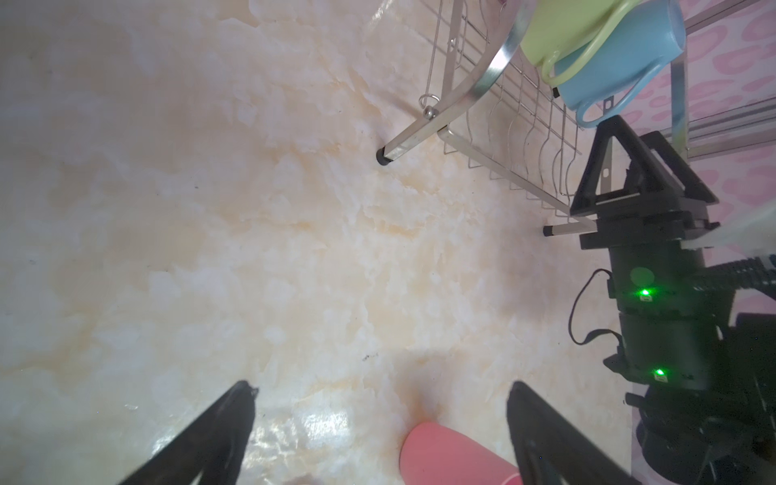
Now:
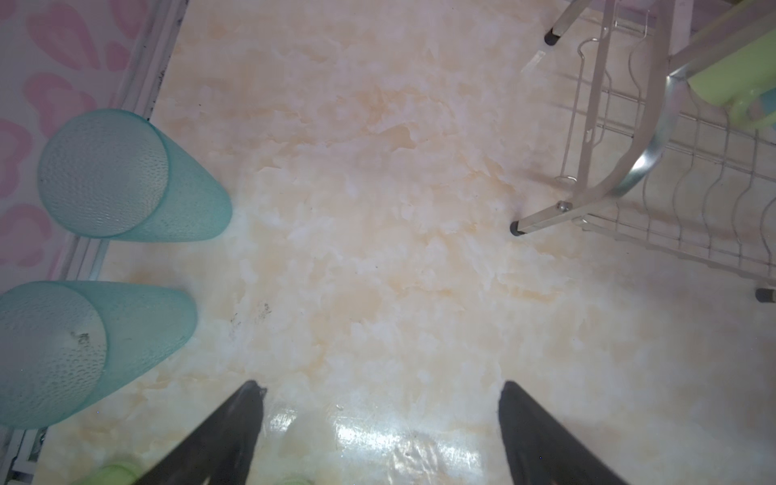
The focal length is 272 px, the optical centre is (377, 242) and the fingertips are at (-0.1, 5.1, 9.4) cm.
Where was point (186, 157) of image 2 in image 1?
out of view
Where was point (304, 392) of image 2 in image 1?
[46, 400]
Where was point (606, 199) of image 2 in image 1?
[466, 100]
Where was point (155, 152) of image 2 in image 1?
out of view
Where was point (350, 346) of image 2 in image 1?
[148, 310]
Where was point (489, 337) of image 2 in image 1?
[354, 278]
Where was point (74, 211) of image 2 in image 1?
out of view
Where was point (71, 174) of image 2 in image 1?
out of view
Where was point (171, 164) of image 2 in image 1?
out of view
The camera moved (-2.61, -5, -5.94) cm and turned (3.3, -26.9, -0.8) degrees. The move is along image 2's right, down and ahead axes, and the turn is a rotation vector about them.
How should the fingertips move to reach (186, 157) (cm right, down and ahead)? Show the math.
Match in image 1: out of view, so can't triangulate
Estimated depth: about 20.3 cm
Right of the camera: about -14.3 cm
Down from the camera: about -6.0 cm
Offset = (right, down, depth) - fingertips = (-14.3, -6.0, 20.3) - (-0.1, 5.1, 9.4) = (-14.2, -11.1, 10.9) cm
Between the fingers? no
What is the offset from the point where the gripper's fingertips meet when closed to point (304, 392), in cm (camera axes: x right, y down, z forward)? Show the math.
Match in image 1: (46, 400)
Lens distortion: small
Without the rotation = (46, 400) rotated by (-3.3, 26.9, 0.8) degrees = (252, 365)
Disparity in x = 252 - 304 = -52 px
Pixels from centre = 252 - 377 = -125 px
Depth = (focal length * move right - pixels from centre * move ahead) / disparity = (272 * (-2.61) - (-125) * (-5.94)) / (-52) = (-709.92 - 742.5) / (-52) = -1452.42 / (-52) = 27.9 cm
Right of the camera: about -7.5 cm
Down from the camera: about 14.4 cm
Offset = (right, down, depth) - fingertips = (-7.5, 14.4, 27.9) - (-0.1, 5.1, 9.4) = (-7.4, 9.3, 18.5) cm
Between the fingers? no
